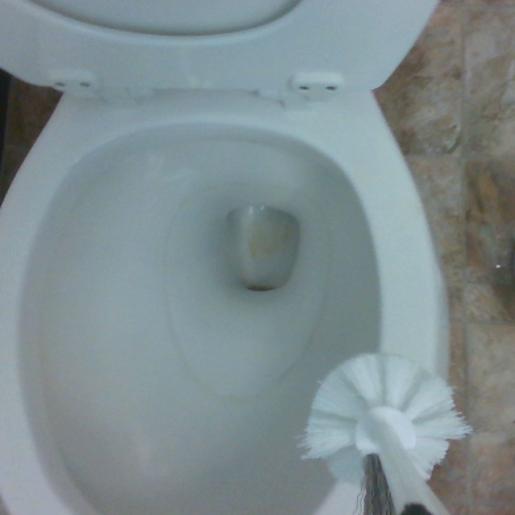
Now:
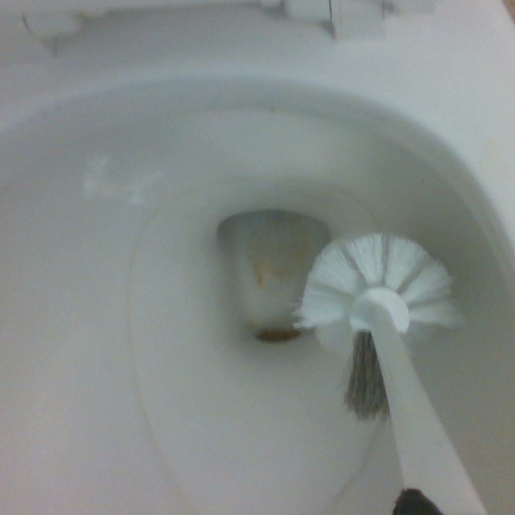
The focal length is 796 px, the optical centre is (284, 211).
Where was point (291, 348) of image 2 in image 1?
[266, 297]
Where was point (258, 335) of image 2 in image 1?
[248, 287]
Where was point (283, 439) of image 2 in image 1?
[252, 345]
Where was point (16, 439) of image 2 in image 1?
[95, 317]
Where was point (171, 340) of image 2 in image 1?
[190, 281]
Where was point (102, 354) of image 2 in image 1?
[147, 281]
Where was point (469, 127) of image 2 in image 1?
[346, 160]
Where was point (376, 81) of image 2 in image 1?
[303, 133]
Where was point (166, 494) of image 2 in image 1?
[177, 366]
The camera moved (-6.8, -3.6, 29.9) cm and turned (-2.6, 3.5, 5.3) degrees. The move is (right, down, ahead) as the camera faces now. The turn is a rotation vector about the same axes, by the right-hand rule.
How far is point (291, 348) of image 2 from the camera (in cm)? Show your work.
Match in image 1: (266, 297)
Lens distortion: small
With the camera's turn undone = (266, 297) rotated by (2.6, -3.5, -5.3) degrees = (224, 264)
Disparity in y = 264 - 348 = -84 px
Pixels from centre = 264 - 211 = 53 px
Depth = (focal length × move down - pixels from centre × move ahead) / disparity = (796 × (-3.6) - 53 × 29.9) / (-84) = (-2865.6 - 1584.7) / (-84) = -4450.3 / (-84) = 53.0 cm
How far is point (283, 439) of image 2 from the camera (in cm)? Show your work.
Match in image 1: (252, 345)
Lens distortion: small
With the camera's turn undone = (252, 345) rotated by (2.6, -3.5, -5.3) degrees = (214, 313)
Disparity in y = 313 - 439 = -126 px
Pixels from centre = 313 - 211 = 102 px
Depth = (focal length × move down - pixels from centre × move ahead) / disparity = (796 × (-3.6) - 102 × 29.9) / (-126) = (-2865.6 - 3049.8) / (-126) = -5915.4 / (-126) = 46.9 cm
